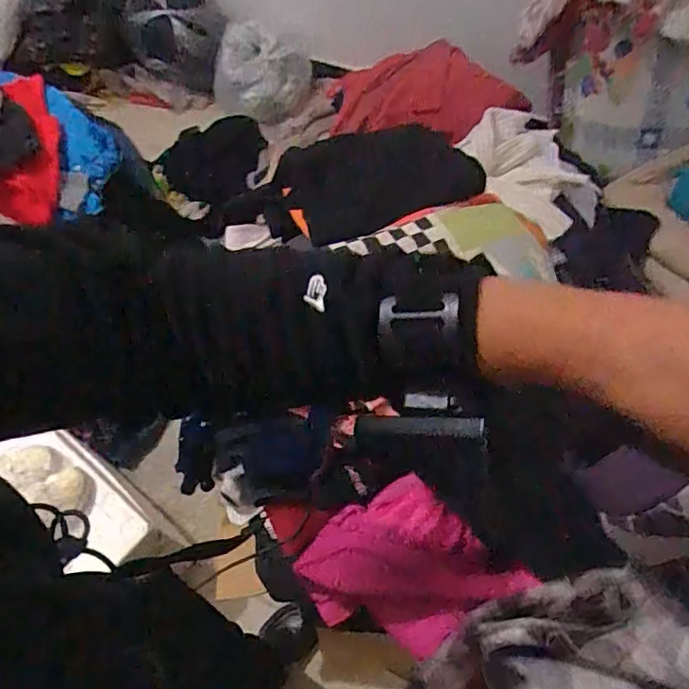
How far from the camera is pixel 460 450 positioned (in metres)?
0.750

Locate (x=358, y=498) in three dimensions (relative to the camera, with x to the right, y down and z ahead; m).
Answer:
(0.020, 0.223, 0.782)

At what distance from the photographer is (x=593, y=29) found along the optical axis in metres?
1.306

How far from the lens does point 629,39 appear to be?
131.5cm

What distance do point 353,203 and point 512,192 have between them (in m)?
0.416

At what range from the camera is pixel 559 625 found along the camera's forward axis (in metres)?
0.365

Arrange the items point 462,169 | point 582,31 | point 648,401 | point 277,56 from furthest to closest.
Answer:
point 277,56, point 582,31, point 462,169, point 648,401

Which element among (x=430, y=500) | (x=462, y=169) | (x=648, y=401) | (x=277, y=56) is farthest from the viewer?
(x=277, y=56)

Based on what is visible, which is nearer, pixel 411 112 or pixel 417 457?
pixel 417 457

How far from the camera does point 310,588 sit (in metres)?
0.775

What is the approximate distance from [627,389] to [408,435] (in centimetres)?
55.3

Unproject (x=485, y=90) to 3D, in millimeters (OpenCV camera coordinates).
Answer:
(353, -637, 1354)

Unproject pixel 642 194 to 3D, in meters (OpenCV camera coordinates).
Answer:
(0.824, -0.414, 1.496)

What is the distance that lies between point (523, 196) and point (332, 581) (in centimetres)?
90.5

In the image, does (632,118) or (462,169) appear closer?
(462,169)

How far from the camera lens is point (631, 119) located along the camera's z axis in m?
1.422

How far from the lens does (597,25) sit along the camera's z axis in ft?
4.239

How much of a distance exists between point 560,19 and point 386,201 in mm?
807

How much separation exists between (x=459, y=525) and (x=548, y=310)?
0.545 metres

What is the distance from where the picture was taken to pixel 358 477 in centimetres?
77.1

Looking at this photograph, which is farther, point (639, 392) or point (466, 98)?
point (466, 98)

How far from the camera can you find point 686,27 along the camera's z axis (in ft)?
4.162

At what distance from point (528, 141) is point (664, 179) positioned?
44.6 centimetres
